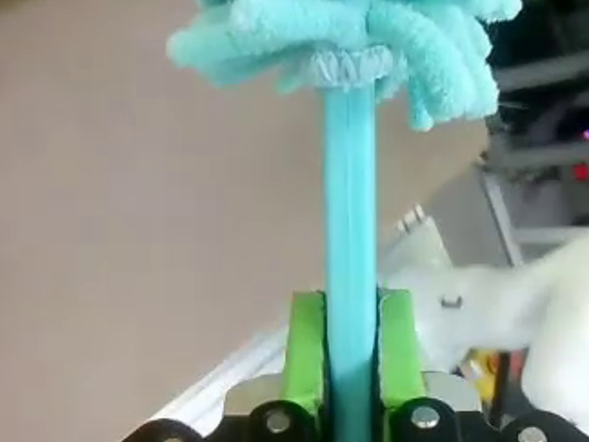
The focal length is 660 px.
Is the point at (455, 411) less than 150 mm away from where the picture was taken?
Yes.
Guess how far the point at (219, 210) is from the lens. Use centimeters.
69.6 cm.
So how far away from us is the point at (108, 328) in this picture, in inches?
24.6 in.
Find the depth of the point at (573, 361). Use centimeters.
69.7 cm.
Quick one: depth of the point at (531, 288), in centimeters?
79.7 cm.
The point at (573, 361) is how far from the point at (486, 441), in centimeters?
66.3 cm.
